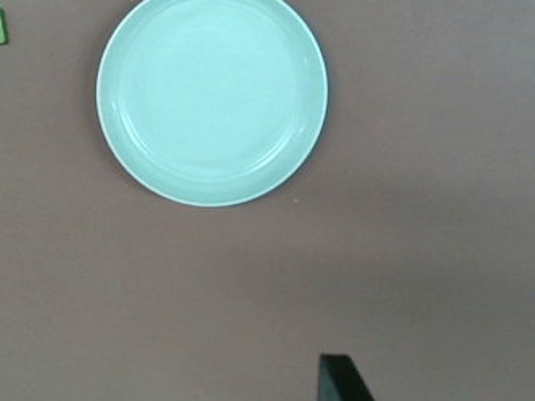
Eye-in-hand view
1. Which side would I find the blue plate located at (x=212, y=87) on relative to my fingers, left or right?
Right
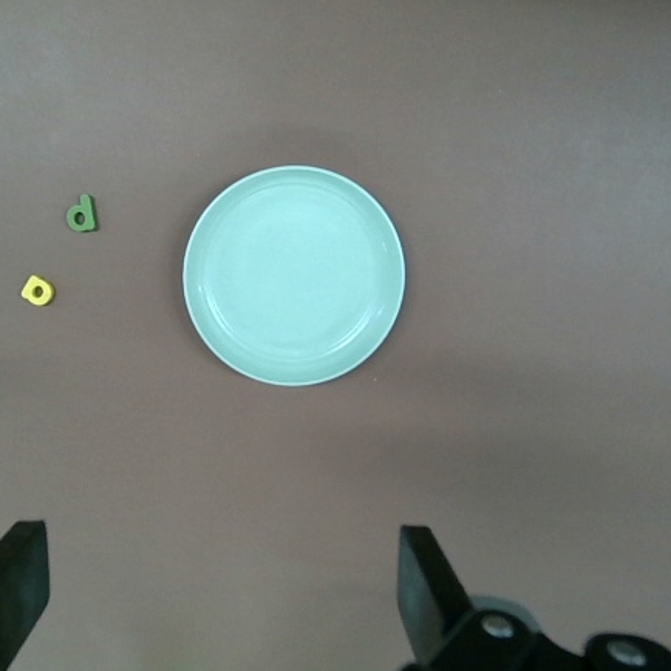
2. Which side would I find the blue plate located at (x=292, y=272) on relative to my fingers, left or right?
Right
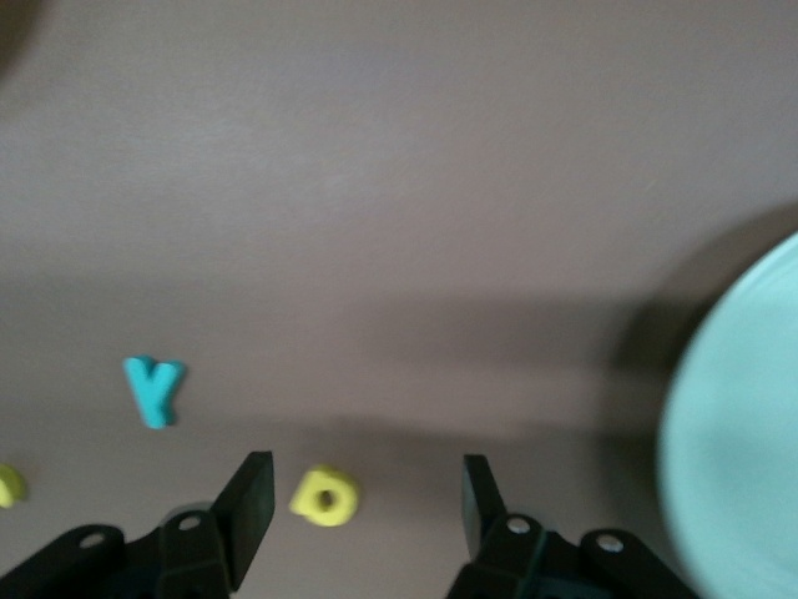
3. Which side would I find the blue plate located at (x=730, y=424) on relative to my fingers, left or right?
Right
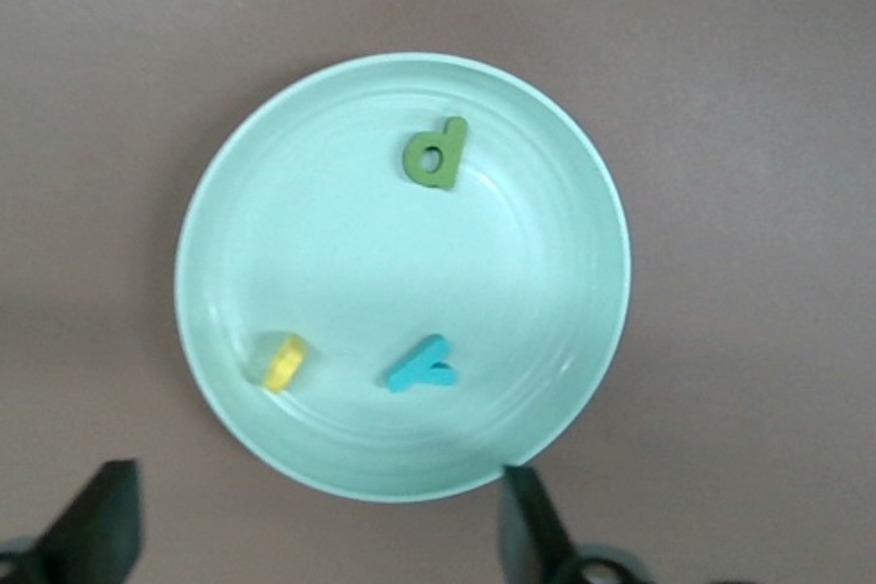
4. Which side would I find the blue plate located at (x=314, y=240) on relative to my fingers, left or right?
Left
